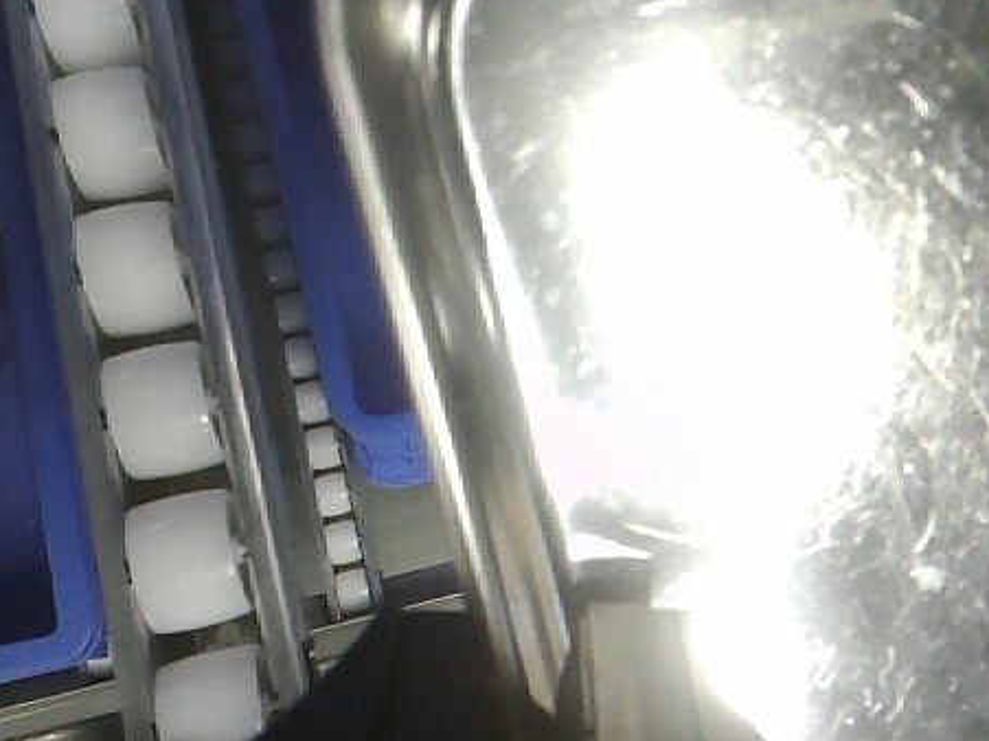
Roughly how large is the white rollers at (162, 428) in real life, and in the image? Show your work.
Actual size ≈ 3.4 cm
Edge pixels: (145, 347), (173, 476)
Size in the image = √((173 − 145)² + (476 − 347)²) = 132 px
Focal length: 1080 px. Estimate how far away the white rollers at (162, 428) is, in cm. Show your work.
Distance from the camera = focal length × actual size / size in the image = 1080 × 3.4 / 132 = 27.8 cm
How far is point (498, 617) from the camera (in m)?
0.118
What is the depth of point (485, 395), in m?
0.127
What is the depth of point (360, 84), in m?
0.120
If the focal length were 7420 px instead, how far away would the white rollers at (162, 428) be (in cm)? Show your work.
Distance from the camera = focal length × actual size / size in the image = 7420 × 3.4 / 132 = 191.1 cm
